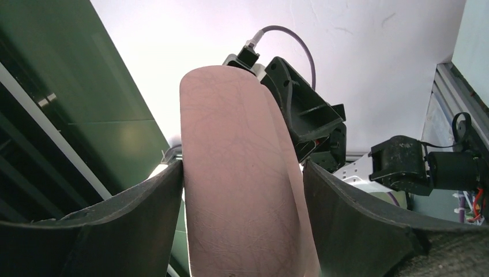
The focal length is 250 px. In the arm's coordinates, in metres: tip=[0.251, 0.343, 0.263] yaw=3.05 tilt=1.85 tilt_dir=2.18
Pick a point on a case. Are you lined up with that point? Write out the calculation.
Case: pixel (236, 190)
Going straight down, the gripper lands at: (274, 169)
Gap right in the picture: about -0.020 m
Gap up in the picture: about 0.009 m (measured in the arm's xy plane; from this camera angle, the point appears below the landing spot)
Picture right, in the arm's axes = (cos(yaw), sin(yaw)) = (cos(3.05), sin(3.05)) = (-0.996, 0.091)
Picture up, in the arm's axes = (-sin(yaw), cos(yaw)) = (-0.091, -0.996)
Move = gap right * picture right + gap up * picture up = -0.020 * (-0.996, 0.091) + 0.009 * (-0.091, -0.996) = (0.019, -0.011) m
Target = tip + move = (0.251, 0.343) + (0.019, -0.011) = (0.270, 0.332) m
Distance to move = sqrt(0.019^2 + (-0.011)^2) = 0.022 m
Lined up (within 0.02 m)? 0.022 >= 0.02, so no
